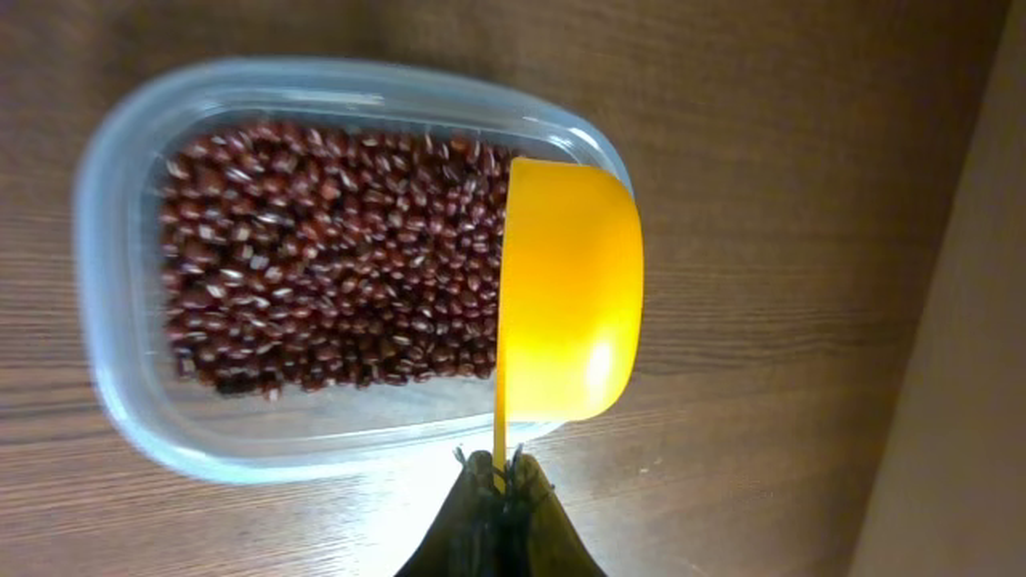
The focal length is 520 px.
Length of the scoop (longest side)? Roughly is fine. 0.05 meters
I'm about to grab the scoop. How wide is it? Roughly is fine. 0.03 meters
